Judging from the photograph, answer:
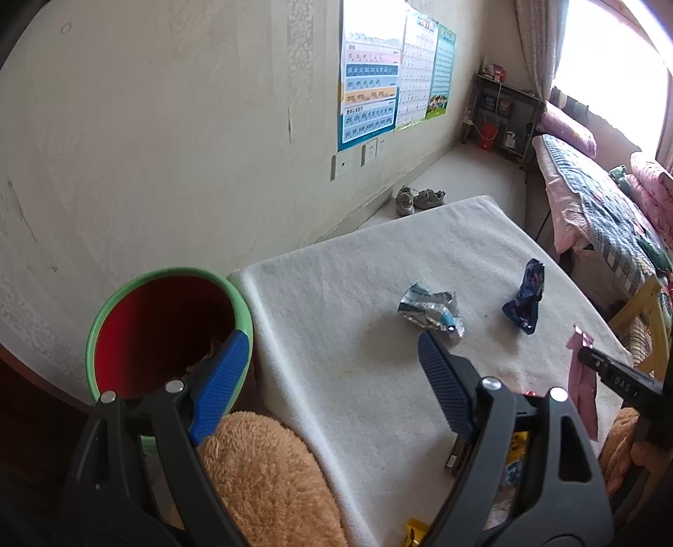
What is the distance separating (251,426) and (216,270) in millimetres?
501

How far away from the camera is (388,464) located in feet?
0.621

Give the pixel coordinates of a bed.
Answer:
[597, 197]

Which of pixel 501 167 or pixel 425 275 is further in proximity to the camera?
pixel 501 167

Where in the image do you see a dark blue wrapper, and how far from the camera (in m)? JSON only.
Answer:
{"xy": [525, 298], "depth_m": 0.289}

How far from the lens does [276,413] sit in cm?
20.0

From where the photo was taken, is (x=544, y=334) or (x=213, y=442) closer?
(x=213, y=442)

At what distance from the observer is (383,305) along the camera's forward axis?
12.50 inches

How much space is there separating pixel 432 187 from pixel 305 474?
5.030 feet

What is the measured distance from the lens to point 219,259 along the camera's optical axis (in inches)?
23.15

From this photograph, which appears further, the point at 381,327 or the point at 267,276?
the point at 267,276

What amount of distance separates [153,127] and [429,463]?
0.588 meters

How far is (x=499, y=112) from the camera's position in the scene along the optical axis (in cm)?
181.8

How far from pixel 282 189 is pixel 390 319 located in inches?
19.07

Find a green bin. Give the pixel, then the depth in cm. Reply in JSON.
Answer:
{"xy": [168, 277], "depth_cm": 31.2}

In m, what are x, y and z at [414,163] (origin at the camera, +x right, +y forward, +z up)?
(0.461, 1.359, 0.582)

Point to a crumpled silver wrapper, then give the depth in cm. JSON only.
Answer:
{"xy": [430, 314], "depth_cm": 27.3}

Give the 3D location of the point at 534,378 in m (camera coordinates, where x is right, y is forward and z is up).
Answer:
(0.259, 0.236, -0.146)

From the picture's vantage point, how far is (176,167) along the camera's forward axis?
1.261ft

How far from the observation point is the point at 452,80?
4.096ft

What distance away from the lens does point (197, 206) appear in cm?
46.8
